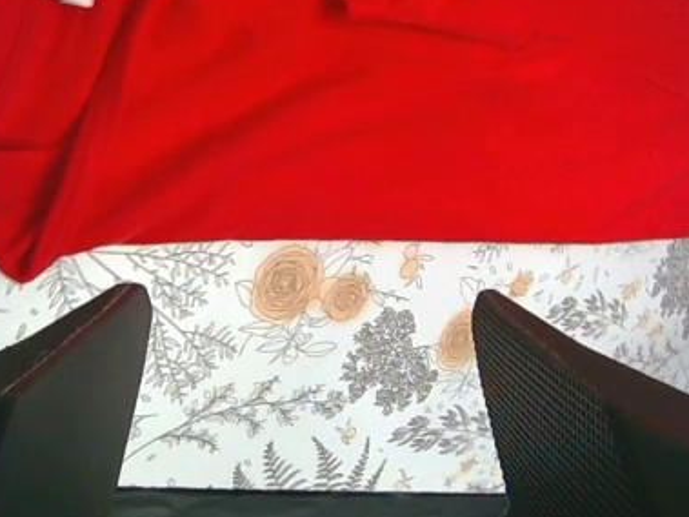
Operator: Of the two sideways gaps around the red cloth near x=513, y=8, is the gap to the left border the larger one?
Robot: yes
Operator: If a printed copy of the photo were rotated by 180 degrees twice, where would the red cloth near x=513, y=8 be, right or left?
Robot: right
